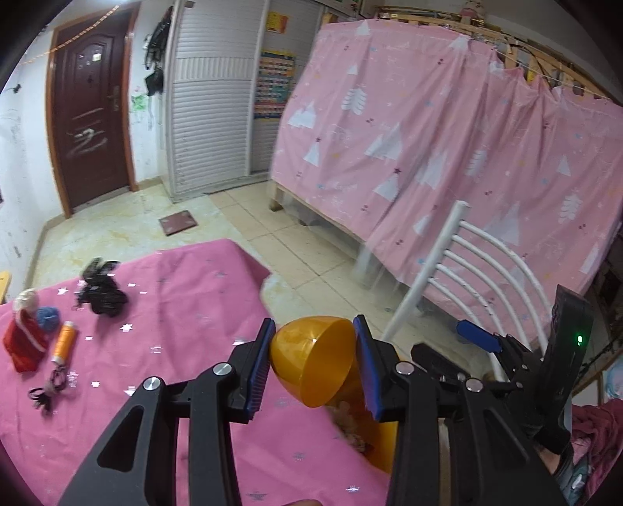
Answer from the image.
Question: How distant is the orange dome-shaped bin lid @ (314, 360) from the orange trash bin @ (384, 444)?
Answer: Around 44 centimeters.

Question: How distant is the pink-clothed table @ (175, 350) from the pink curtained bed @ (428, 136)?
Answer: Around 121 centimeters.

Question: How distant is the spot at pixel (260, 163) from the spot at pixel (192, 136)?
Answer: Around 78 centimeters.

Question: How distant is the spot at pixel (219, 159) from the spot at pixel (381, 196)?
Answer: Around 145 centimeters.

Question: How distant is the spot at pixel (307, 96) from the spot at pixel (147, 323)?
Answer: Around 158 centimeters.

